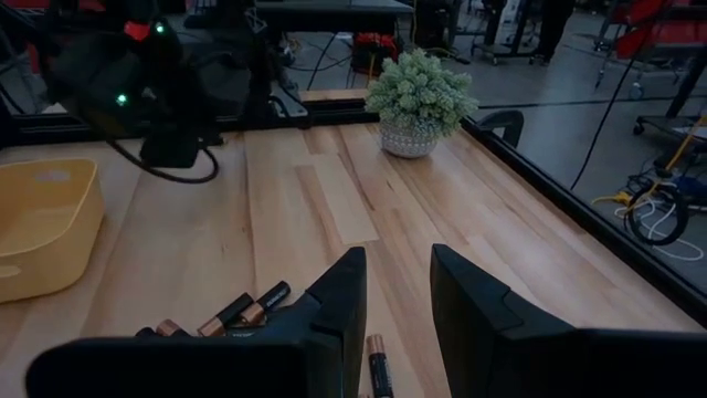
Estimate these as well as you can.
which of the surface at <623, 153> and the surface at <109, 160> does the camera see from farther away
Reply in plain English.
I'd go with the surface at <623, 153>.
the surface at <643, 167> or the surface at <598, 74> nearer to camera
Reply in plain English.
That's the surface at <643, 167>.
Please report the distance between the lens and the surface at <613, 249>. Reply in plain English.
0.40 metres or so.
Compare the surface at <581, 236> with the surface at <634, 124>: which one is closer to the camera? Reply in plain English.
The surface at <581, 236>, I think.
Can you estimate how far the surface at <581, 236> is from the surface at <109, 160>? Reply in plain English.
Roughly 0.62 metres in a straight line.
